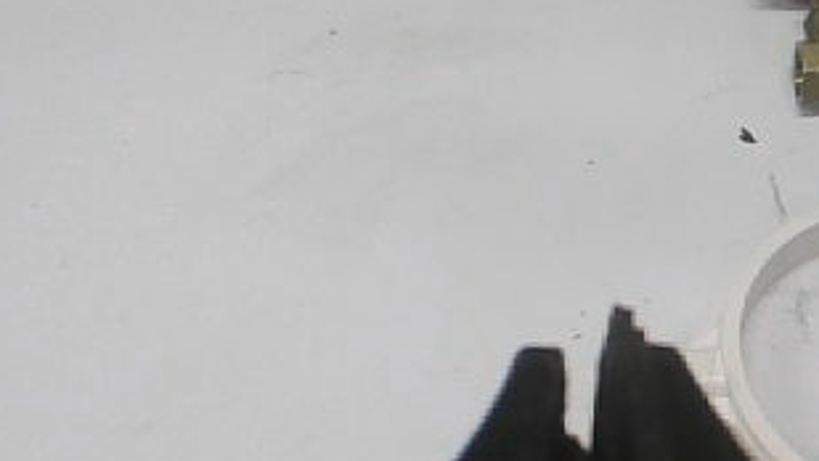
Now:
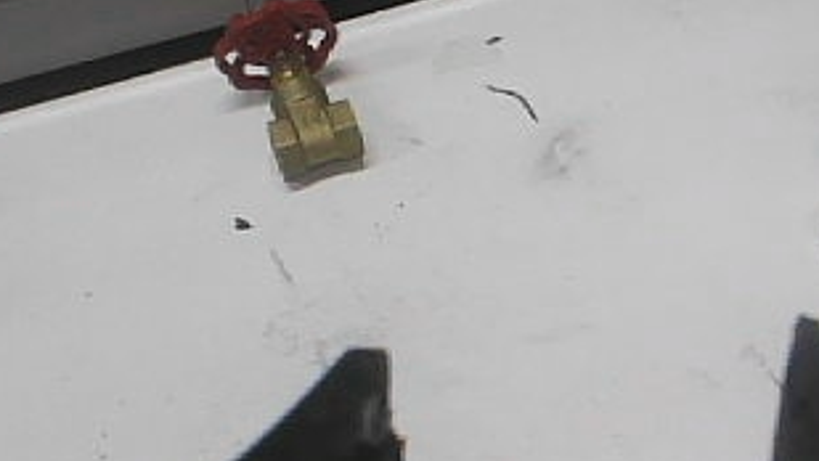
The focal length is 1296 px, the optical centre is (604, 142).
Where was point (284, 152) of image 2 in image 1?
[808, 76]
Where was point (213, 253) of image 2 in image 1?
[714, 159]
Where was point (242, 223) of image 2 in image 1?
[747, 136]
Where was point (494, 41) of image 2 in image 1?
out of view
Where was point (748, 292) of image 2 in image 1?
out of view
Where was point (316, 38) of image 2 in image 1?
out of view
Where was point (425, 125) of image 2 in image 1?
out of view
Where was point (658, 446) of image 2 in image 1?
out of view
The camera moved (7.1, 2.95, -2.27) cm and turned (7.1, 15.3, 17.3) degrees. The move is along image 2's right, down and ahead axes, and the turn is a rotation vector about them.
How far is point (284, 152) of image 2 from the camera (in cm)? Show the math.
Match in image 1: (808, 76)
Lens distortion: small
With the camera's turn undone = (808, 76) rotated by (-7.1, -15.3, -17.3) degrees = (460, 230)
Disparity in x = 460 - 284 = 176 px
Pixels from centre = 460 - 604 = -144 px
Depth = (focal length · move right - pixels from centre · move ahead) / disparity = (1296 · 7.1 - (-144) · (-2.27)) / 176 = (9201.6 - 326.88) / 176 = 8874.72 / 176 = 50.4 cm
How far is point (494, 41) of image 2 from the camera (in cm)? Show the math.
Match in image 1: out of view, so can't triangulate
Depth by eye ≈ 58.7 cm
